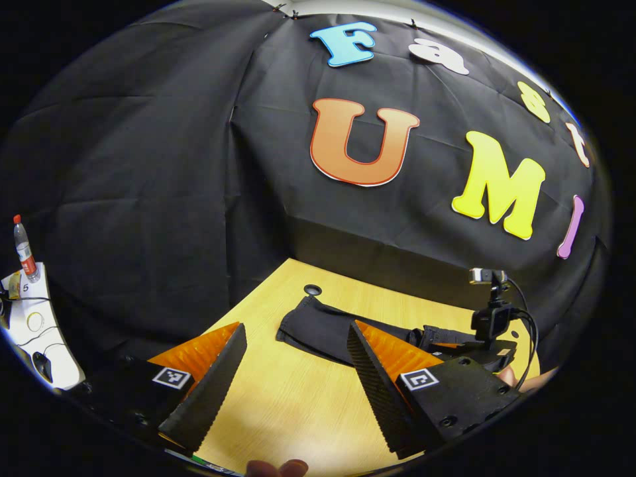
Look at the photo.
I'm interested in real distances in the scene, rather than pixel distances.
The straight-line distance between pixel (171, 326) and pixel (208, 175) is 67.2 centimeters.
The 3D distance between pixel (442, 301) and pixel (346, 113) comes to 76.6 centimeters.
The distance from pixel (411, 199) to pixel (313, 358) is 51.2 centimeters.
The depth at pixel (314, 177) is 60.3 centimeters.
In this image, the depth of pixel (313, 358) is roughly 36.9 centimeters.
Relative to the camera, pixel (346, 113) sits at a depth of 52.8 centimeters.
